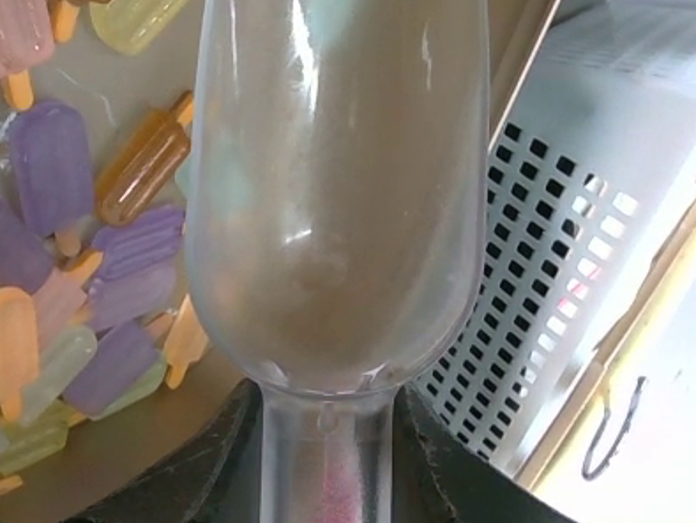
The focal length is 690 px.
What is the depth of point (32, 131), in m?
0.124
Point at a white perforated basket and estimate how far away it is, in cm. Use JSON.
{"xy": [633, 105], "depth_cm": 25.7}
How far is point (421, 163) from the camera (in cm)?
14.2
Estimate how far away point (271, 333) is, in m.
0.135
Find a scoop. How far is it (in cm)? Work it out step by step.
Position in the image: (334, 281)
Edge pixels: (190, 287), (473, 298)
Size in the image = sqrt((473 - 190)^2 + (298 - 287)^2) = 283 px
Physical size ≈ 5.7 cm
Distance = focal length * physical size / size in the image = 690 * 5.7 / 283 = 13.9 cm
